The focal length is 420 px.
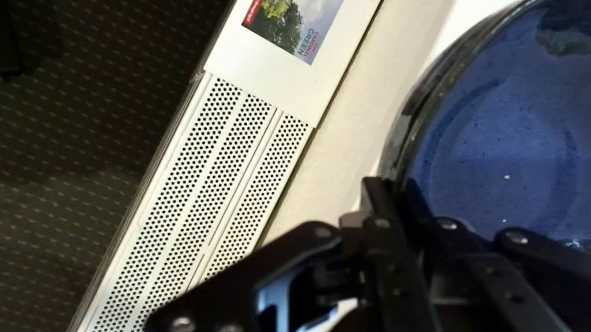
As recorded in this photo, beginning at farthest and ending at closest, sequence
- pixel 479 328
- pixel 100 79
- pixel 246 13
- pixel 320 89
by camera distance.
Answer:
pixel 100 79 → pixel 320 89 → pixel 246 13 → pixel 479 328

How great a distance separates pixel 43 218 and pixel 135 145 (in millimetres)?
248

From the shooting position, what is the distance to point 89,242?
3.255 ft

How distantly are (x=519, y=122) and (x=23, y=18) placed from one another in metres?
0.988

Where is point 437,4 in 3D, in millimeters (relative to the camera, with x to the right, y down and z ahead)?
(99, -113, 289)

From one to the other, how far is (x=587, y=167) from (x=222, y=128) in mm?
301

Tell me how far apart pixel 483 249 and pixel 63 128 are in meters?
0.992

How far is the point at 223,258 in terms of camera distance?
0.430 m

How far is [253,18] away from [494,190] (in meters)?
0.285

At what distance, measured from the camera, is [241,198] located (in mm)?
424

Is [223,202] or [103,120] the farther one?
[103,120]

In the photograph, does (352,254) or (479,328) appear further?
(352,254)

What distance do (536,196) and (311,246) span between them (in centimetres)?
13.8

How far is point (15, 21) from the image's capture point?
0.876m

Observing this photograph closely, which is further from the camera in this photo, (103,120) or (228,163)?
(103,120)

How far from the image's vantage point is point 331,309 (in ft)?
0.406

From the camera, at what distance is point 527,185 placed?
19.4 centimetres

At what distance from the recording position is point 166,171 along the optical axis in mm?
400

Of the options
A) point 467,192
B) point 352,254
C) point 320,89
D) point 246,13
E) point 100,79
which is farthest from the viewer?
point 100,79

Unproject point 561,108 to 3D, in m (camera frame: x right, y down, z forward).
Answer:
(0.121, -0.026, 0.186)

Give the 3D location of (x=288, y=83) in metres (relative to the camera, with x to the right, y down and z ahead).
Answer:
(-0.007, -0.081, 0.416)

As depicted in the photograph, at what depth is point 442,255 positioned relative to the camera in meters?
0.113

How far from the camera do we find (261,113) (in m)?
0.415
